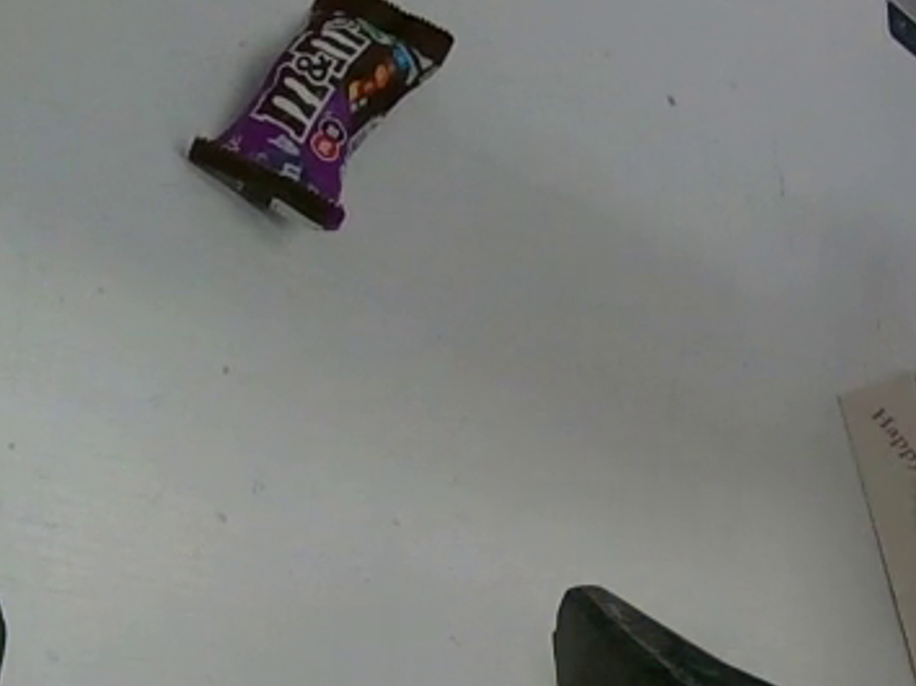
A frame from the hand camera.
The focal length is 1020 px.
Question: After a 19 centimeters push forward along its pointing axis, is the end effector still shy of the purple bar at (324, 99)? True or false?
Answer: True.

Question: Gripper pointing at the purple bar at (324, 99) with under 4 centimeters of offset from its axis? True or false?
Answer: False.

